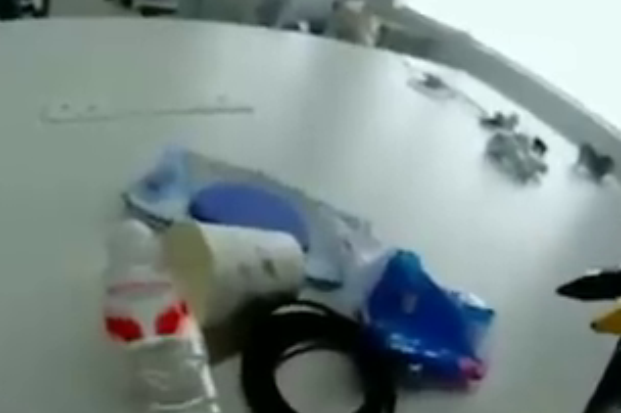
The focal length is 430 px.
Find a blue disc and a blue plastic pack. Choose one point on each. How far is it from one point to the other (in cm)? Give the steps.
Blue disc: at (231, 203), depth ~ 39.0 cm
Blue plastic pack: at (432, 326), depth ~ 31.3 cm
Gap across the image ~ 18.8 cm
Depth gap = 39.0 - 31.3 = 7.7 cm
Total distance = sqrt(gap across the image**2 + depth gap**2) = sqrt(18.8**2 + 7.7**2) = 20.3 cm
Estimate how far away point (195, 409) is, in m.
0.192
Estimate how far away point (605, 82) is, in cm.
161.9
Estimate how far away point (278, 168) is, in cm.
49.1
